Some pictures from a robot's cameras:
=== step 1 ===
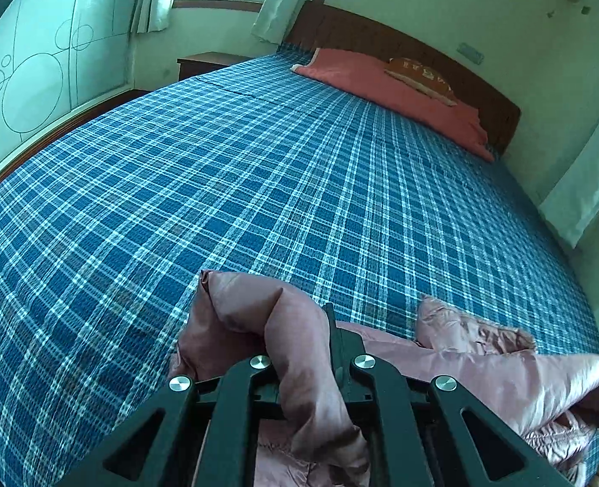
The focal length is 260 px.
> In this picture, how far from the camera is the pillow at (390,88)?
96.6 centimeters
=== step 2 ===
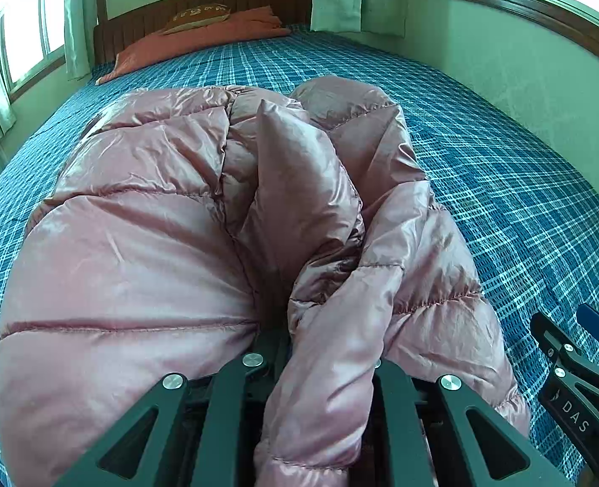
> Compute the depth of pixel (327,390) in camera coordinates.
6.2 centimeters
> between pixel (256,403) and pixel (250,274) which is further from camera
pixel (250,274)
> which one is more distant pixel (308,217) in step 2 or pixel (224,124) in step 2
pixel (224,124) in step 2
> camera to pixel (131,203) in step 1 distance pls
23.9 centimeters
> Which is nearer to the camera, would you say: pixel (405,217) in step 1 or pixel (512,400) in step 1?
pixel (512,400) in step 1
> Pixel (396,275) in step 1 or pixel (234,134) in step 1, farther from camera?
pixel (234,134) in step 1
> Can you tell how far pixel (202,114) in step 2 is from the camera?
16.0 centimeters
